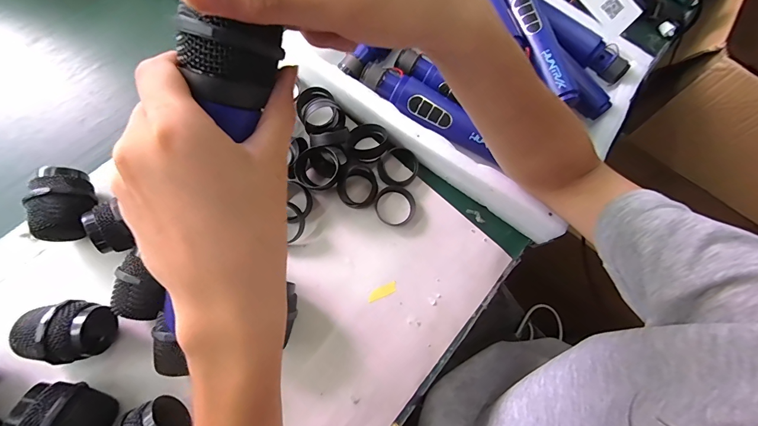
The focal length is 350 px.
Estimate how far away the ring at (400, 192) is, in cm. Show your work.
Endpoints: (374, 206), (416, 206)
True size ≈ 4.6 cm
Apparent size = 416 - 374 = 42 px
Distance from the camera = focal length * true size / apparent size = 350 * 4.6 / 42 = 38.3 cm
